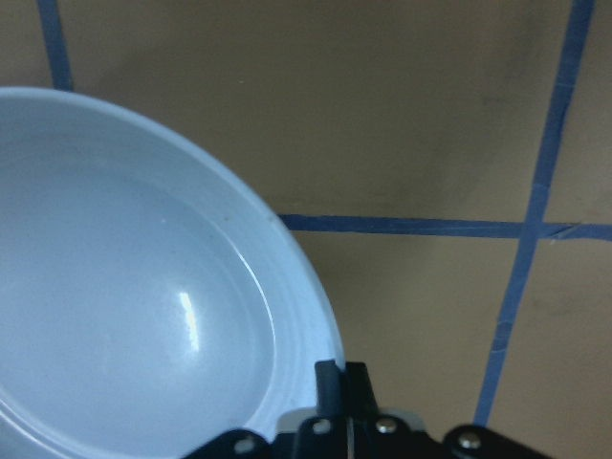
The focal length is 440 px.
I need to know if the surface at x=339, y=128 is closer than 14 centimeters to the camera. Write 1 for yes and 0 for no.
0
I need to know if the surface at x=444, y=313 is closer than 50 centimeters to the camera. Write 1 for yes and 0 for no.
1
I need to know if the surface at x=204, y=420 is closer than 9 centimeters to the camera. Write 1 for yes and 0 for no.
0
I need to know if the surface at x=444, y=108 is closer than 30 centimeters to the camera. Write 1 for yes and 0 for no.
1
